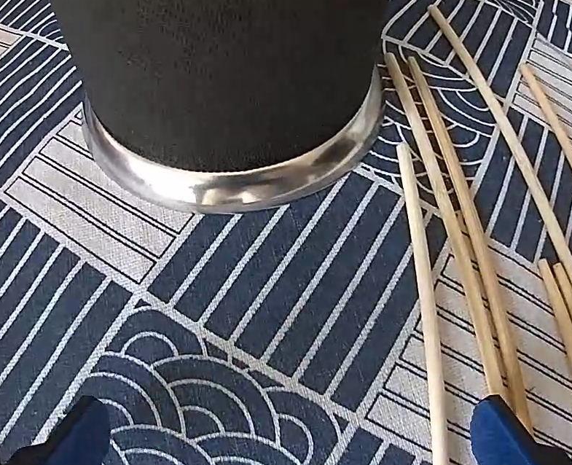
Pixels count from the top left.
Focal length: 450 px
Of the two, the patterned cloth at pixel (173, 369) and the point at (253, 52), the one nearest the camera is the point at (253, 52).
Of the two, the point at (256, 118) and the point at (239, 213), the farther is the point at (239, 213).
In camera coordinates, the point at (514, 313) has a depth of 5.3 inches.
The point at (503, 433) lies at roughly 3.5 inches from the camera.
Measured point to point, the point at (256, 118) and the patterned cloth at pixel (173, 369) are 3.0 inches apart.
